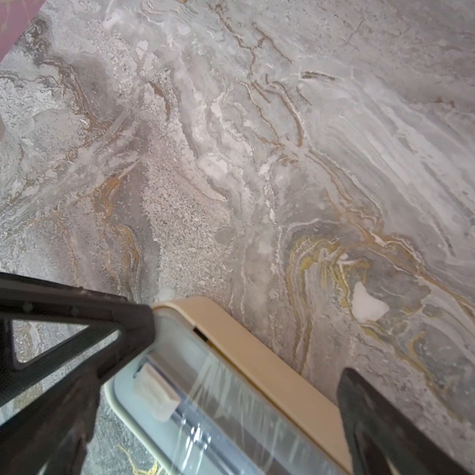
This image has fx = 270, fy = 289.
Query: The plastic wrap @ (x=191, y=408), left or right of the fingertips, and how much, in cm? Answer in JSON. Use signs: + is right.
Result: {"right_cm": -1.0}
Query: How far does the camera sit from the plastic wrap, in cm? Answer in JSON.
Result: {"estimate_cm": 11.1}
